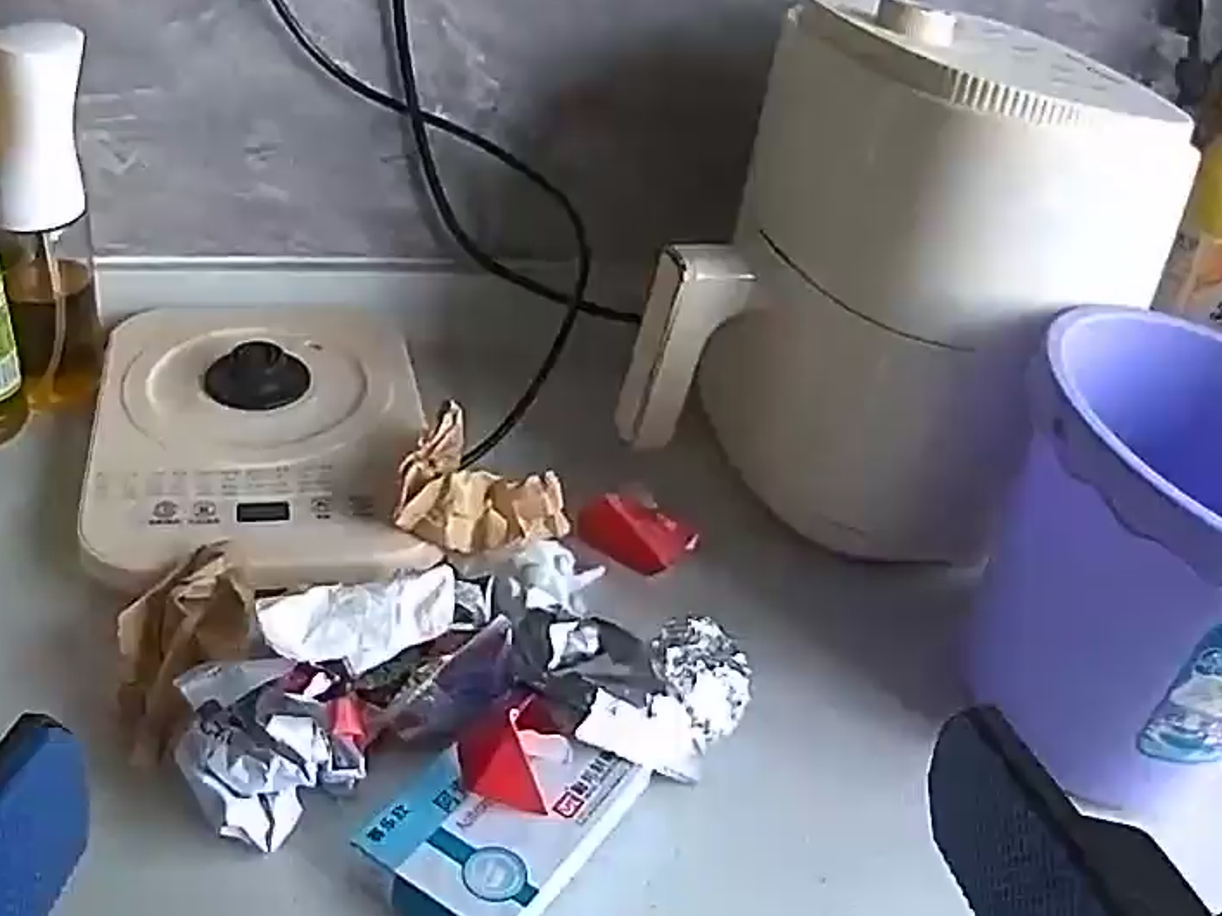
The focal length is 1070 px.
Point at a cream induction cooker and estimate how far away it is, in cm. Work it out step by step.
Pixel: (249, 429)
Edge pixels: (89, 450), (414, 445)
Apparent span = sqrt((414 - 89)^2 + (450 - 445)^2) = 325 px
Physical span: about 16.0 cm
Distance = focal length * physical span / apparent span = 1070 * 16.0 / 325 = 52.7 cm
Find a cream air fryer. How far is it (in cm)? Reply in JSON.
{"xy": [951, 178], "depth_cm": 41.1}
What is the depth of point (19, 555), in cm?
46.2
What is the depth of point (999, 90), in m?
0.390
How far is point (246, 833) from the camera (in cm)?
33.7
